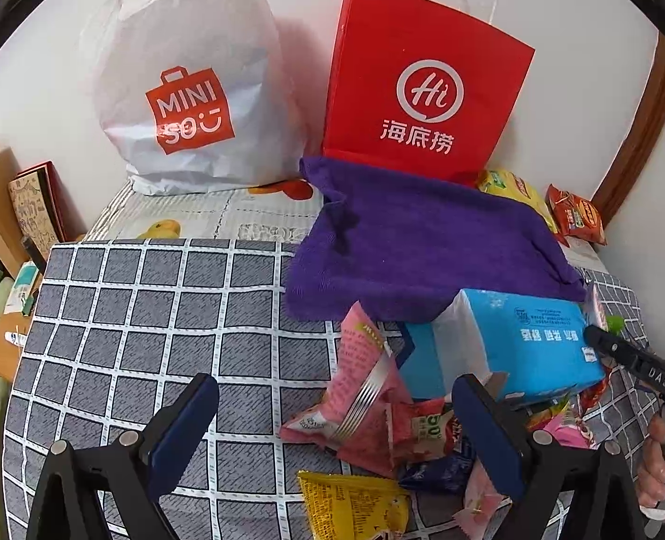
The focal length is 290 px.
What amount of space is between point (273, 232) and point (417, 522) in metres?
0.281

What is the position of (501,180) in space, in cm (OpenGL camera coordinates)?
(27.7, 15.5, -40.5)

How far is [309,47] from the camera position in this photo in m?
0.316

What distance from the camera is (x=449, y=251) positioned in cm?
31.1

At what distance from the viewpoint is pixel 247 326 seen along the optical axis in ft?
0.679

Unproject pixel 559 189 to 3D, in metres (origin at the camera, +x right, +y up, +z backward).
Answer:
(0.517, 0.199, -0.496)

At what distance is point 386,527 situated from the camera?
93 mm

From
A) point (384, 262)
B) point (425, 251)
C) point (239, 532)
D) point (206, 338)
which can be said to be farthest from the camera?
point (425, 251)

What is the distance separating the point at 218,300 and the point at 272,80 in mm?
224

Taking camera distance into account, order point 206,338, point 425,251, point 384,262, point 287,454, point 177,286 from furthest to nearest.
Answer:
point 425,251
point 384,262
point 177,286
point 206,338
point 287,454

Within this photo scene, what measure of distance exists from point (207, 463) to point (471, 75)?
445mm

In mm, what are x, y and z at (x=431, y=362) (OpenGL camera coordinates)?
(79, -73, -213)

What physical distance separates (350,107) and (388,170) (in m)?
0.097

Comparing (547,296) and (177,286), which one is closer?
(177,286)

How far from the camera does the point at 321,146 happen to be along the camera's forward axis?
0.354 m

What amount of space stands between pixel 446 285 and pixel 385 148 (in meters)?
0.191

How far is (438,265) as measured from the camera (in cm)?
29.0

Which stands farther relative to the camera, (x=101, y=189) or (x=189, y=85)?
(x=101, y=189)

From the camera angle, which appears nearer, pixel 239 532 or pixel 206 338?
pixel 239 532

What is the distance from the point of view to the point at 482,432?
2.92 inches

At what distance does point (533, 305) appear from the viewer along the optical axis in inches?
7.59

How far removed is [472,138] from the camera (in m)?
0.323

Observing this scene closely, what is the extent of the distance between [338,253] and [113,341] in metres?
0.201
